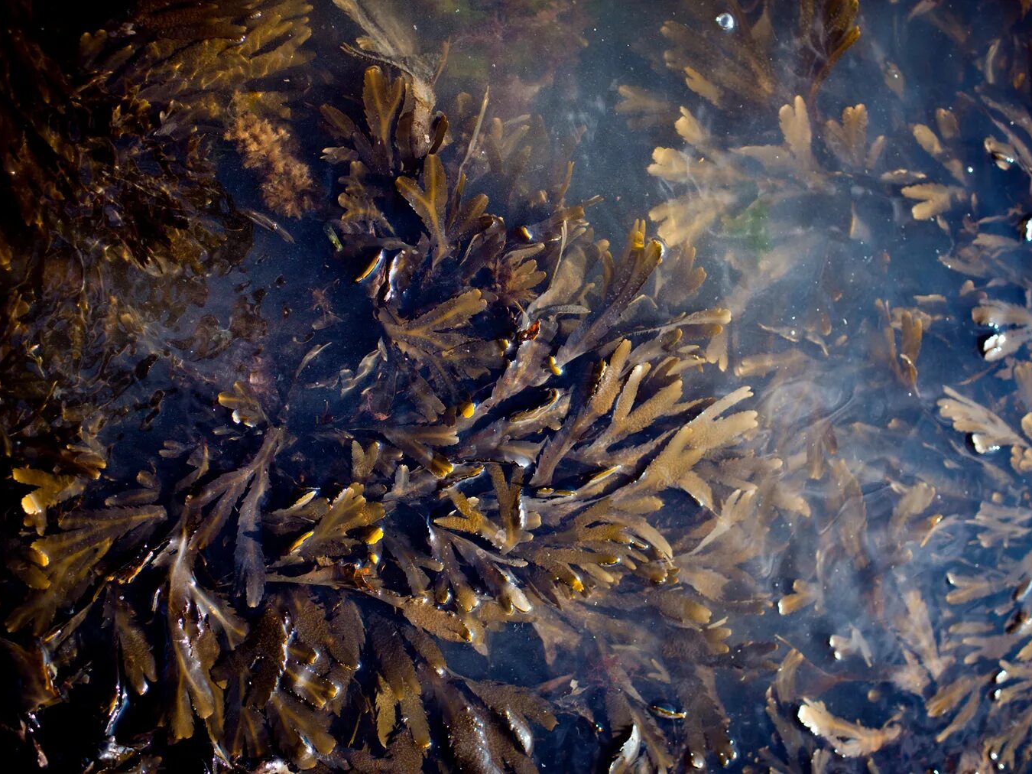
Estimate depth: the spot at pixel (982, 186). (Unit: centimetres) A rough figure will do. ~70 centimetres
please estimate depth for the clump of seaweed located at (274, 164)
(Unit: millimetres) ~590 millimetres
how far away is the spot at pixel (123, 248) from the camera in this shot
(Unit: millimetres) ~576 millimetres
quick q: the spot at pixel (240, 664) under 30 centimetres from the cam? no
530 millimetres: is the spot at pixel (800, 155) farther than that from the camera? yes
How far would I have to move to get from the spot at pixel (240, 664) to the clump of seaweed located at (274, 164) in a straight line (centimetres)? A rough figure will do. ~33 centimetres
